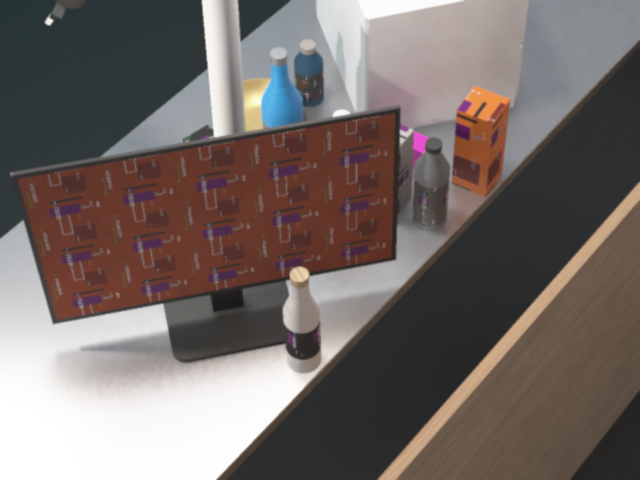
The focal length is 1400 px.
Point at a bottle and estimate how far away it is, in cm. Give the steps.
Pixel: (309, 74)
Edge pixels: (294, 73), (323, 73)
Size in the image = 323 − 294 = 29 px
Real size ≈ 5.6 cm
Depth = focal length × real size ÷ size in the image = 1400 × 5.6 ÷ 29 = 270.3 cm
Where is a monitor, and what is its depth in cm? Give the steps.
Pixel: (215, 226)
Edge pixels: (40, 277), (397, 215)
Size in the image = √((397 − 40)² + (277 − 215)²) = 362 px
Real size ≈ 59.6 cm
Depth = focal length × real size ÷ size in the image = 1400 × 59.6 ÷ 362 = 230.5 cm
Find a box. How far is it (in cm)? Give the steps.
Pixel: (480, 140)
Edge pixels: (455, 138), (504, 144)
Size in the image = √((504 − 455)² + (144 − 138)²) = 49 px
Real size ≈ 9.3 cm
Depth = focal length × real size ÷ size in the image = 1400 × 9.3 ÷ 49 = 265.7 cm
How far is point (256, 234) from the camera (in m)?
2.301
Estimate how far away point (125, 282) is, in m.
2.320
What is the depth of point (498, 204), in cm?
343.9
